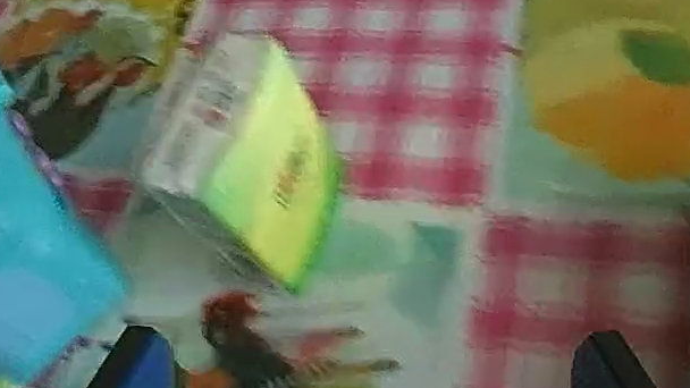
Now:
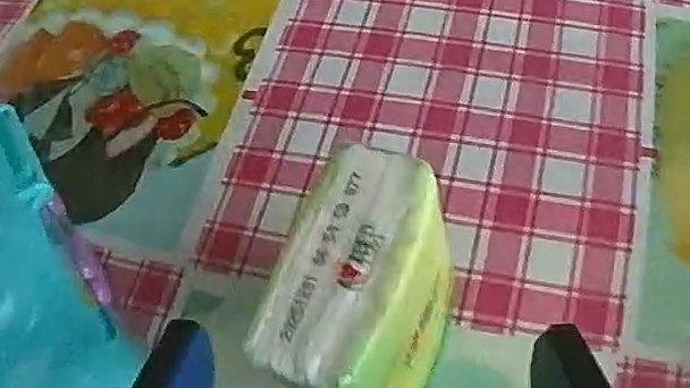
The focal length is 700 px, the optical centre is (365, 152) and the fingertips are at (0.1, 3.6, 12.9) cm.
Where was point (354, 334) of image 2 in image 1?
[217, 159]
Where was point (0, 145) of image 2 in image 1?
out of view
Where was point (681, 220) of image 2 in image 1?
[543, 101]
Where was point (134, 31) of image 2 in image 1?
[97, 10]
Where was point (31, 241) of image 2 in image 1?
out of view
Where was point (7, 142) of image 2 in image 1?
out of view
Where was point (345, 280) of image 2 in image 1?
[212, 122]
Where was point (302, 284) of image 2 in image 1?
[181, 128]
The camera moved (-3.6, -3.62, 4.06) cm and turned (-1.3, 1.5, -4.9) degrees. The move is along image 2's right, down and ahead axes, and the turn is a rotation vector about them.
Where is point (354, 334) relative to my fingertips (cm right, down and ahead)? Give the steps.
Match in image 1: (217, 159)
Lens distortion: small
Corrected for the turn = (217, 159) rotated by (1.3, -1.5, 4.9) degrees = (198, 130)
Disparity in y = 130 − 334 = -204 px
Pixels from centre = 130 − 152 = -22 px
Depth = (focal length × move down − pixels from centre × move ahead) / disparity = (700 × (-3.62) − (-22) × 4.06) / (-204) = (-2534 − (-89.32)) / (-204) = -2444.68 / (-204) = 12.0 cm
Right of the camera = (x − centre x) × depth / focal length = (354 − 365) × 12.0 / 700 = -0.2 cm
Down from the camera = (y − centre y) × depth / focal length = (334 − 152) × 12.0 / 700 = 3.1 cm
From the fingertips = (right, down, depth) − fingertips = (-0.2, 3.1, 12.0) − (0.1, 3.6, 12.9) = (-0.3, -0.5, -0.9) cm
Would the fingertips close on that exact spot? yes
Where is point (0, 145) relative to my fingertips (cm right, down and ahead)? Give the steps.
Match in image 1: out of view, so can't triangulate
Estimated depth ≈ 12.7 cm
Right of the camera ≈ -7.3 cm
Down from the camera ≈ -0.1 cm
From the fingertips = (right, down, depth) − fingertips = (-7.3, -0.1, 12.7) − (0.1, 3.6, 12.9) = (-7.4, -3.7, -0.2) cm
Would the fingertips close on that exact spot? no
